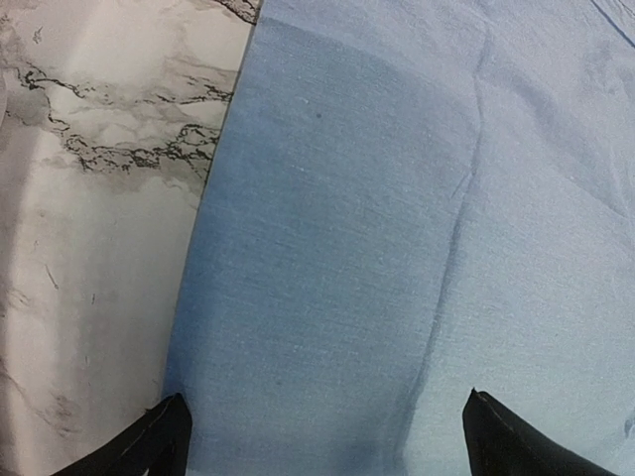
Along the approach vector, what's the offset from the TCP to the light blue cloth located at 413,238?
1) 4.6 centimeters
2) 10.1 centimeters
1
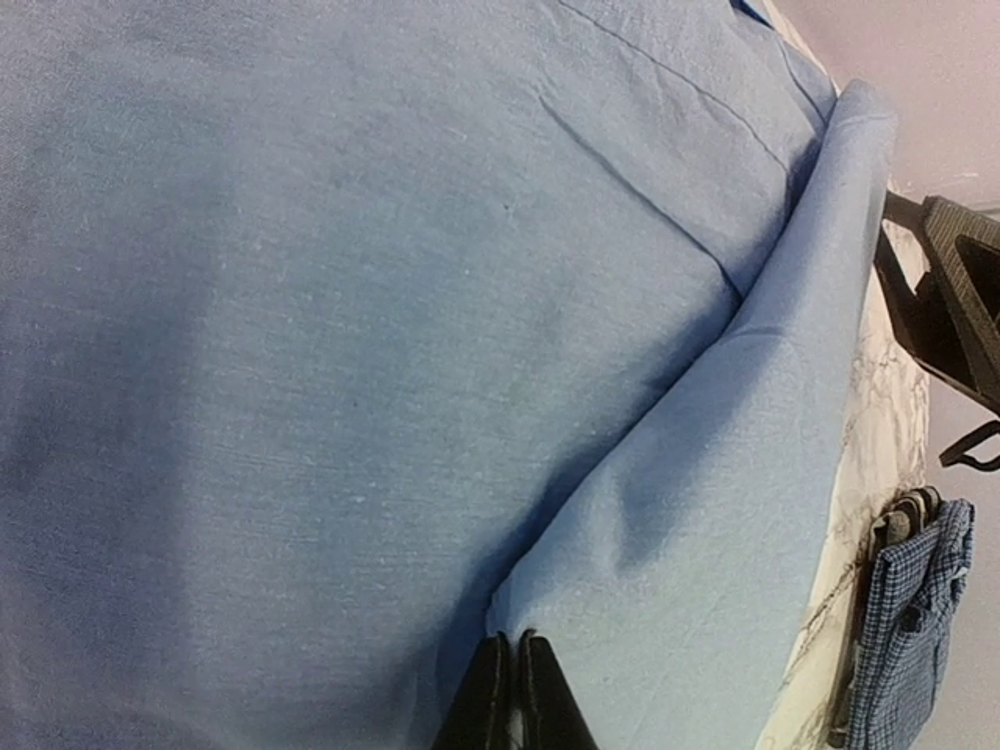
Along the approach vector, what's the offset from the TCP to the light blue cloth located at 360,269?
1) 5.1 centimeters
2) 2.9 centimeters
2
